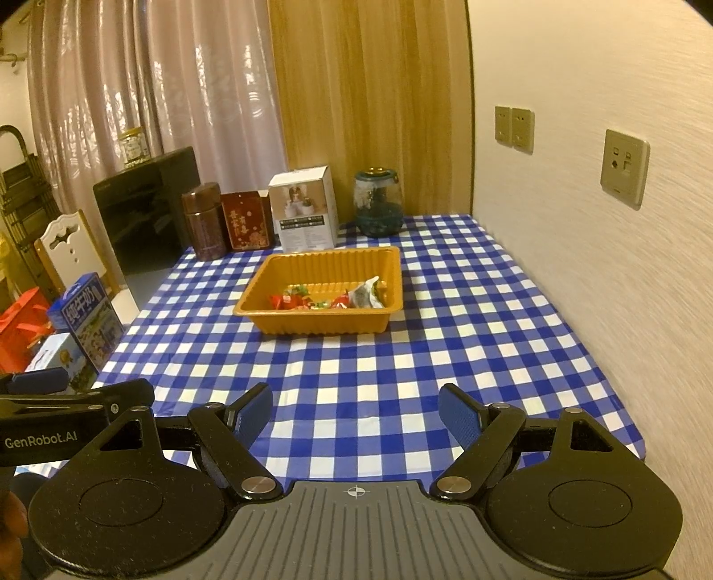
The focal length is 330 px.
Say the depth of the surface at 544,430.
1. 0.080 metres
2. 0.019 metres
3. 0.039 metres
1
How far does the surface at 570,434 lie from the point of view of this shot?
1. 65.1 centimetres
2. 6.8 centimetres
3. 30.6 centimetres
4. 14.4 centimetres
2
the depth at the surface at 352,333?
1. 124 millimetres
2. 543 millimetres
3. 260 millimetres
2
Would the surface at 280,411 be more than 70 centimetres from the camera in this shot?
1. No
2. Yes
1
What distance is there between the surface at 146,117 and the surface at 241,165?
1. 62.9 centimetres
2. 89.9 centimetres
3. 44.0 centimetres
1
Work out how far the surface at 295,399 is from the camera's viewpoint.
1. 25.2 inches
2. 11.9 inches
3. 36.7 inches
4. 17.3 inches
4
